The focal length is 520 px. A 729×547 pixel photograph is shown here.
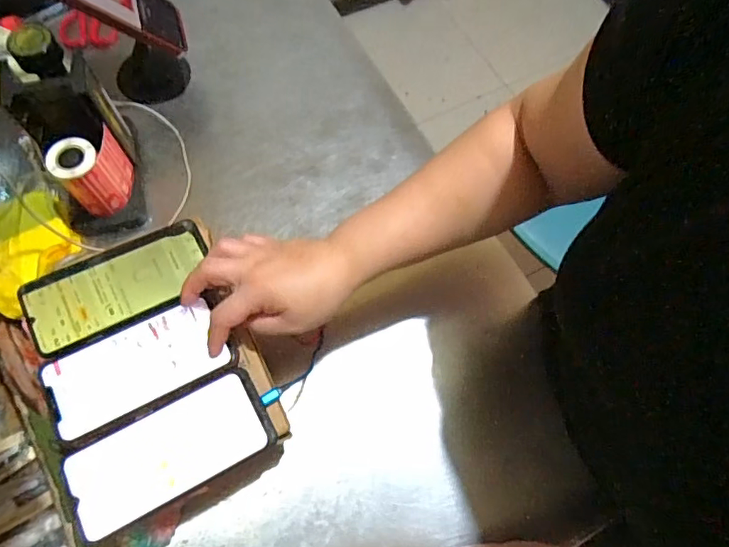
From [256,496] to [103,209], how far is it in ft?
1.145

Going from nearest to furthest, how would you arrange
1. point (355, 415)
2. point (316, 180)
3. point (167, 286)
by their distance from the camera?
point (167, 286)
point (355, 415)
point (316, 180)

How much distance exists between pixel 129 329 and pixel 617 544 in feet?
1.572

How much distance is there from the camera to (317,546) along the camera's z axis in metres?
0.487

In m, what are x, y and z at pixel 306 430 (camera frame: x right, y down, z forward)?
(-0.060, 0.162, 0.533)

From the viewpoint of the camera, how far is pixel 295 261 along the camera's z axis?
43.0cm

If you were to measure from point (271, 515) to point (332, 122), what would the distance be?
0.465 metres

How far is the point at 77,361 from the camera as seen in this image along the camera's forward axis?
0.443 meters

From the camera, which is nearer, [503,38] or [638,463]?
[638,463]

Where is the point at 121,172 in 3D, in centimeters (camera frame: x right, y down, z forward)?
(-26.8, -11.1, 56.9)

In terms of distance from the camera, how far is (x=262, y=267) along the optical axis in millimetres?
425

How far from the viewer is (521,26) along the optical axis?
1.781m

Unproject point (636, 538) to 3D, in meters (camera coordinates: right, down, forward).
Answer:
(0.245, 0.239, 0.465)

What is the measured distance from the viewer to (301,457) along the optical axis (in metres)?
0.521

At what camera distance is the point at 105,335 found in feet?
1.486

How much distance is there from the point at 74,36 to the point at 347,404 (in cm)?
59.9

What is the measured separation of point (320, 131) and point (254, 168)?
9.8 centimetres

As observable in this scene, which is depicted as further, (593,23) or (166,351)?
(593,23)

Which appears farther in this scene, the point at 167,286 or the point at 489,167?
the point at 167,286

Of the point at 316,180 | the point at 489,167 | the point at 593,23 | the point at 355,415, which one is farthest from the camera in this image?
the point at 593,23

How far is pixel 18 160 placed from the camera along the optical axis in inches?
24.25

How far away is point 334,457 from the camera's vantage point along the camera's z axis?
1.722 ft

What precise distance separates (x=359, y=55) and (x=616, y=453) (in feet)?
1.923
